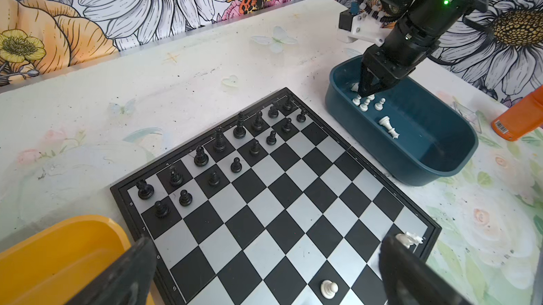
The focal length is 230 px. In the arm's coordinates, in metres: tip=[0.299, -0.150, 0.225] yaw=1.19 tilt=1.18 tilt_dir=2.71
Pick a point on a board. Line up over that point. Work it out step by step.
Board: pixel (293, 221)
Where the gripper would land: (243, 303)
Offset right in the image ≈ 0.059 m
Offset up in the image ≈ 0.081 m
Image right, in the arm's axes = (cos(yaw), sin(yaw)) = (cos(1.19), sin(1.19)) = (0.372, 0.928)
Image up, in the arm's axes = (-sin(yaw), cos(yaw)) = (-0.928, 0.372)
Move = offset right × image right + offset up × image up = 0.059 × (0.372, 0.928) + 0.081 × (-0.928, 0.372) = (-0.053, 0.085) m
Target = tip + move = (0.299, -0.150) + (-0.053, 0.085) = (0.246, -0.065) m
Length of the move = √((-0.053)² + 0.085²) = 0.100 m
Lined up before moving (within 0.02 m)? 0.100 ≥ 0.02, so no
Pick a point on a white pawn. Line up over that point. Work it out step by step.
White pawn: pixel (328, 287)
Where the gripper would land: (243, 303)
Offset right in the image ≈ 0.093 m
Offset up in the image ≈ 0.013 m
Image right, in the arm's axes = (cos(yaw), sin(yaw)) = (cos(1.19), sin(1.19)) = (0.372, 0.928)
Image up, in the arm's axes = (-sin(yaw), cos(yaw)) = (-0.928, 0.372)
Move = offset right × image right + offset up × image up = 0.093 × (0.372, 0.928) + 0.013 × (-0.928, 0.372) = (0.023, 0.091) m
Target = tip + move = (0.299, -0.150) + (0.023, 0.091) = (0.322, -0.059) m
Length of the move = √(0.023² + 0.091²) = 0.094 m
Lined up before moving (within 0.02 m)? 0.094 ≥ 0.02, so no
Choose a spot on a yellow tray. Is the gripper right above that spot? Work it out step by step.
Yellow tray: pixel (13, 291)
Where the gripper would land: (243, 303)
Offset right in the image ≈ -0.221 m
Offset up in the image ≈ 0.008 m
Image right, in the arm's axes = (cos(yaw), sin(yaw)) = (cos(1.19), sin(1.19)) = (0.372, 0.928)
Image up, in the arm's axes = (-sin(yaw), cos(yaw)) = (-0.928, 0.372)
Move = offset right × image right + offset up × image up = -0.221 × (0.372, 0.928) + 0.008 × (-0.928, 0.372) = (-0.090, -0.202) m
Target = tip + move = (0.299, -0.150) + (-0.090, -0.202) = (0.209, -0.352) m
Length of the move = √((-0.090)² + (-0.202)²) = 0.221 m
Lined up (within 0.02 m)? 0.221 ≥ 0.02, so no
